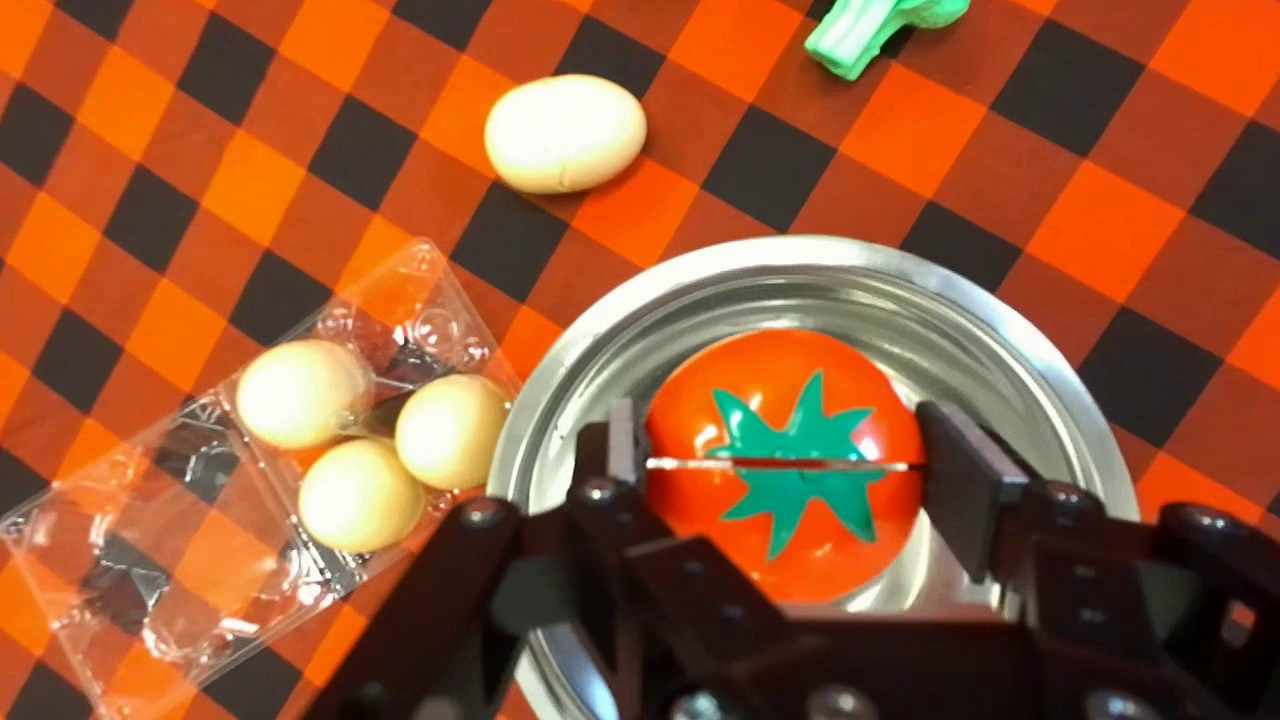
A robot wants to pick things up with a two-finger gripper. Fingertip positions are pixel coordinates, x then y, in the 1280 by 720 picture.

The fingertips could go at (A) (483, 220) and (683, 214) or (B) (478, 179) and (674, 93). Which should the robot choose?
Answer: B

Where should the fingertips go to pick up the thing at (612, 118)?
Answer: [[573, 68], [577, 224]]

